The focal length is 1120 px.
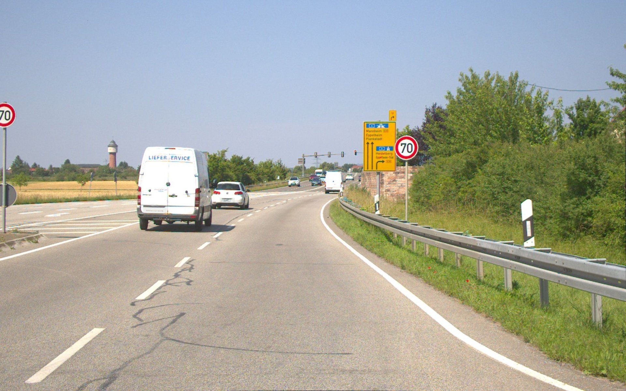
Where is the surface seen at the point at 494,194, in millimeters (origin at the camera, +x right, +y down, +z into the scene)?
(6468, 95, 39448)

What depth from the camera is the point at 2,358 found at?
9.50 meters

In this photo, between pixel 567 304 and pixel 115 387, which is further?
pixel 567 304

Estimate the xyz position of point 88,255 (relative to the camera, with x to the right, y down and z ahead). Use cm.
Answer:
(-449, 129, 2253)

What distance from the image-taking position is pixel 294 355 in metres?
9.95

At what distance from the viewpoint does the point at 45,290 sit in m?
15.4

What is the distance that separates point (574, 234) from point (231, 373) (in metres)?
21.3

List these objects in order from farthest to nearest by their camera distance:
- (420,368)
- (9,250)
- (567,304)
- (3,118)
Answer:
(3,118) → (9,250) → (567,304) → (420,368)

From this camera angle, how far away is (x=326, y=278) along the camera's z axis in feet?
60.6

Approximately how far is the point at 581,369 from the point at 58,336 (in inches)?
195

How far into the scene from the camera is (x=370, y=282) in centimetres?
1773

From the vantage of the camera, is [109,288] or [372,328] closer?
[372,328]

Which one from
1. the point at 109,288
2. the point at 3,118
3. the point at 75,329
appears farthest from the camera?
the point at 3,118

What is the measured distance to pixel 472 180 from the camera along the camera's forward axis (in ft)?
138

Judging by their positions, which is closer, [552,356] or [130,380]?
[130,380]

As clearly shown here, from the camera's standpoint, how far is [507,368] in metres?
9.31

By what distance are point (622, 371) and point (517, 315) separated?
369 centimetres

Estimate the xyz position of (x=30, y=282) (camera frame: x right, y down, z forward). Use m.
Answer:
(-4.13, 1.34, 16.46)

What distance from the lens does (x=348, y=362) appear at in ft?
31.5

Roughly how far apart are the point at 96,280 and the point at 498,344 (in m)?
8.17

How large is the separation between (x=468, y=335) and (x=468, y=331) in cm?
35

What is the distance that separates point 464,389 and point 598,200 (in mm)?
20508

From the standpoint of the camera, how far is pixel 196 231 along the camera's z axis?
3455cm
